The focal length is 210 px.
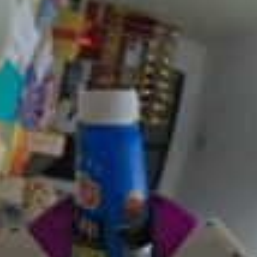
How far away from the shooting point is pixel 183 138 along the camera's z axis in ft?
12.97

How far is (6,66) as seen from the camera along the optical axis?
1.177 feet

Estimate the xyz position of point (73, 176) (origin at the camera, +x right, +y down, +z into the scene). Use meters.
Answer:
(-0.995, 0.893, 3.690)

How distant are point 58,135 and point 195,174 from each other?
321.3 cm

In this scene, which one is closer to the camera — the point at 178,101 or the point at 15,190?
the point at 15,190

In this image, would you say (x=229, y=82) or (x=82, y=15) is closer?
(x=82, y=15)

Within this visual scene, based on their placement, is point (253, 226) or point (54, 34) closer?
point (54, 34)

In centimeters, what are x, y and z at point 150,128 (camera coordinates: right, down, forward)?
(39.6, 0.3, 381.7)

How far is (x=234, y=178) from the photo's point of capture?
8.387 feet

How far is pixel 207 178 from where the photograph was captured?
3.16m

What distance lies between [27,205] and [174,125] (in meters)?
3.58

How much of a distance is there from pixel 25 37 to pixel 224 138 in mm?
3042

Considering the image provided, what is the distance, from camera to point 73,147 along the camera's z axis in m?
3.60

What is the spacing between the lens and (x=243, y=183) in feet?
7.72

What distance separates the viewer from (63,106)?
3.08 m

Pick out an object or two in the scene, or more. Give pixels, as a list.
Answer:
- bottle [104, 181]

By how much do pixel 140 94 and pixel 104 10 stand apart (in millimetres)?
1508

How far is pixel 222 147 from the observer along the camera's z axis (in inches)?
115.93
